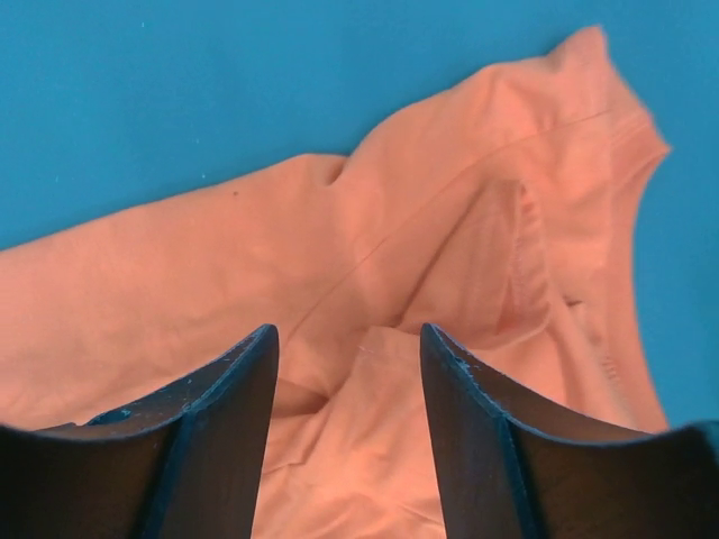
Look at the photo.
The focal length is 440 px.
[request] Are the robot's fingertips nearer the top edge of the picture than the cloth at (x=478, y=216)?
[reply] no
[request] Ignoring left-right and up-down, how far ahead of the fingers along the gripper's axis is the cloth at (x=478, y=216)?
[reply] 8.4 centimeters
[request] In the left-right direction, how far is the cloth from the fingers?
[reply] 6.4 centimeters to the right
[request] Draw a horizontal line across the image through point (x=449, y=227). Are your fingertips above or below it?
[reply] below
